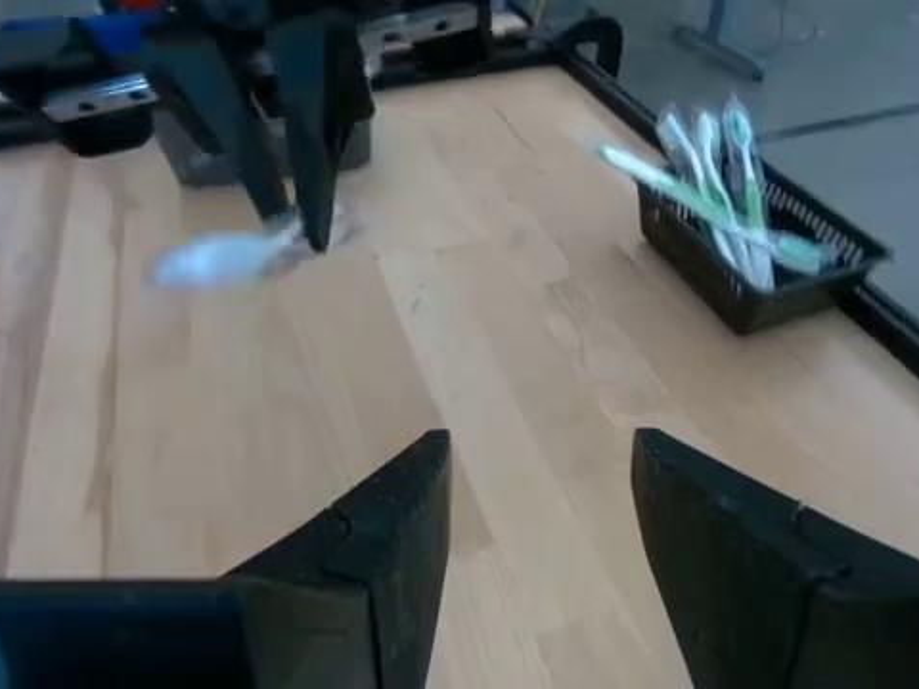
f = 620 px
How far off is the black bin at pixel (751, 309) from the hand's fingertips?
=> About 33.7cm.
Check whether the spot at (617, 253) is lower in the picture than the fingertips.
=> No.
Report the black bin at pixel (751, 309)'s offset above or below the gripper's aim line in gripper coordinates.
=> 6.2cm down.
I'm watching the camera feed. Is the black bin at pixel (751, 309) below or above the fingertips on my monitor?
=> Above.
